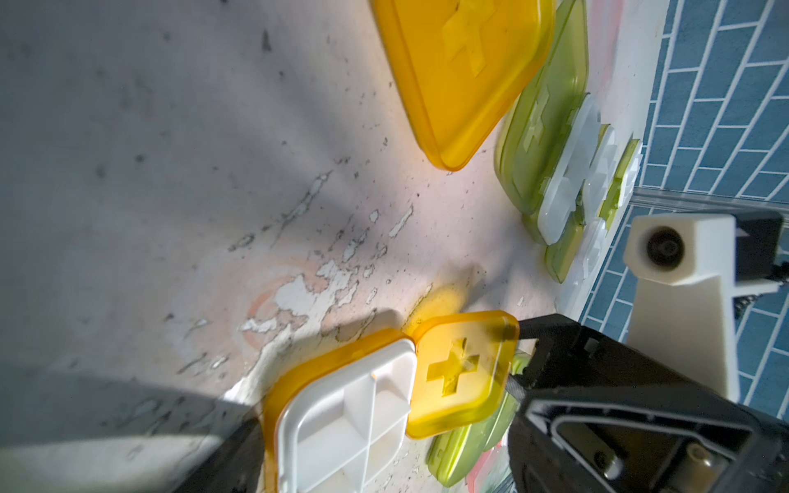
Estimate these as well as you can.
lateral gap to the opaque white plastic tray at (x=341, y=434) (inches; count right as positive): -0.7
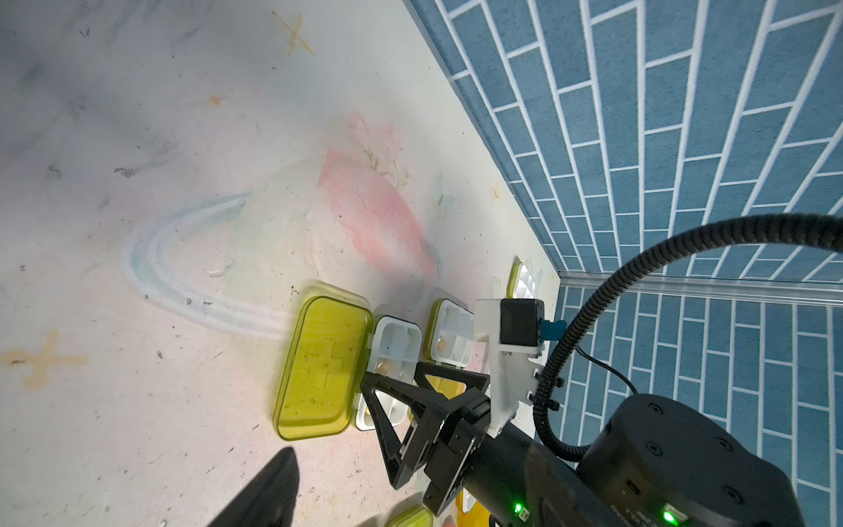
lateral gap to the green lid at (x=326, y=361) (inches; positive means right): -2.7
